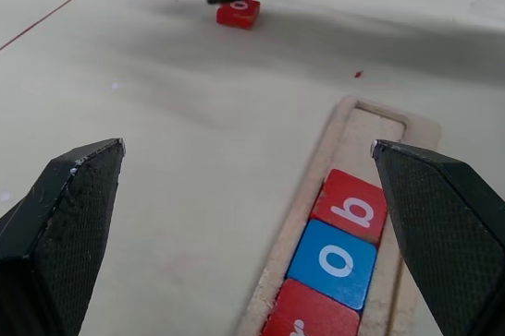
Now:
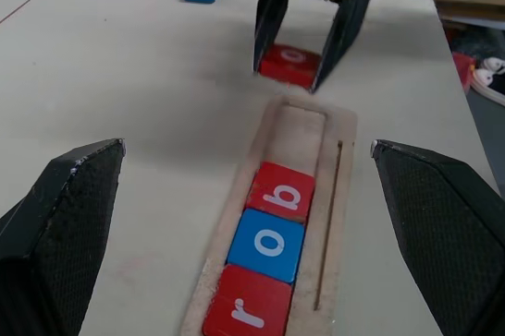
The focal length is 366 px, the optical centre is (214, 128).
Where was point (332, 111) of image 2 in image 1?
[412, 120]
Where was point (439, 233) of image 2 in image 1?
on the gripper
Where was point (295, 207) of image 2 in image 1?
[367, 224]
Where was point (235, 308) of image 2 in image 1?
[294, 330]
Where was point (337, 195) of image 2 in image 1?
hidden
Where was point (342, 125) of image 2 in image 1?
[423, 137]
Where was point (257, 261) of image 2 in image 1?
[321, 280]
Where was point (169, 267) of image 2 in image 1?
[223, 272]
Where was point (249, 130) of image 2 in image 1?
[317, 132]
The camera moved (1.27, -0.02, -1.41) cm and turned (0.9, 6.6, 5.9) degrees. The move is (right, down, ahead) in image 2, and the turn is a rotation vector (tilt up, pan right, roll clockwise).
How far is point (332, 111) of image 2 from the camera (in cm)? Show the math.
Match in image 1: (412, 120)
Lens distortion: small
With the camera's turn undone = (412, 120) rotated by (-0.9, -6.6, -5.9) degrees = (359, 109)
Shift in x = 359 − 332 = 27 px
Pixels from centre = 359 − 214 = 145 px
Depth = (focal length × move right − pixels from centre × move ahead) / shift = (366 × 1.27 − 145 × (-1.41)) / 27 = (464.82 − (-204.45)) / 27 = 669.27 / 27 = 24.8 cm
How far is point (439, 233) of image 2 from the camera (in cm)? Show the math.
Match in image 1: it moves with the camera, so can't triangulate
Estimated depth ≈ 7.1 cm
